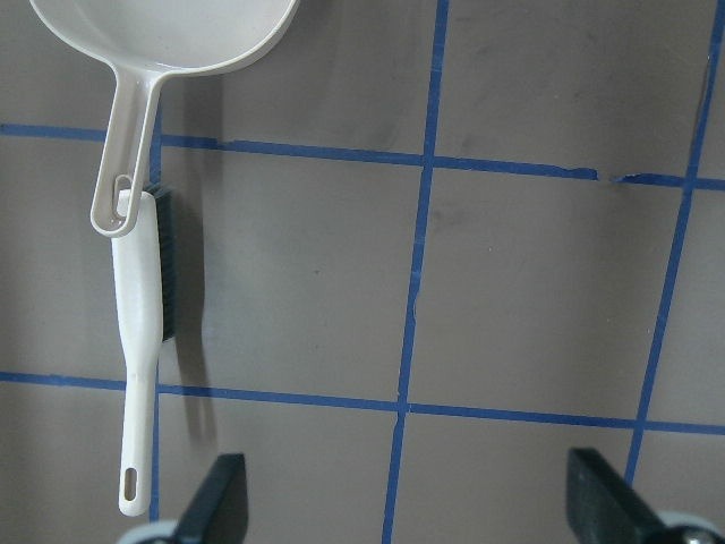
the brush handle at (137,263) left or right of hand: left
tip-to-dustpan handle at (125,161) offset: 8 in to the left, 5 in up and 10 in forward
